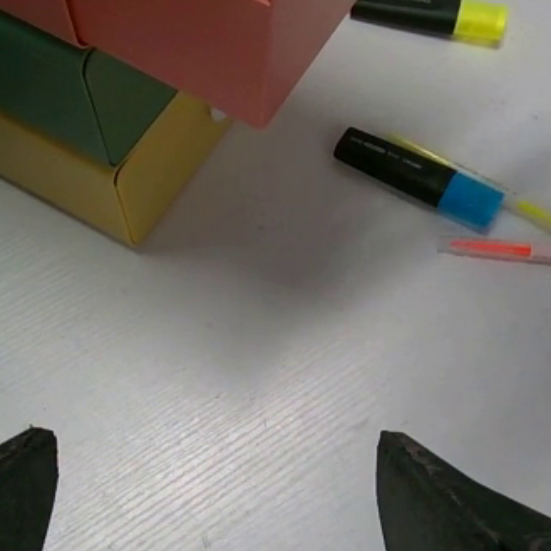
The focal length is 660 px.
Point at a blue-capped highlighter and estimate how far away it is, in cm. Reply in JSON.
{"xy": [437, 185], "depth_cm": 39.4}
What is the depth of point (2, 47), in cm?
27.9
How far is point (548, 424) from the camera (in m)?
0.356
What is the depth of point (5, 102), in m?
0.321
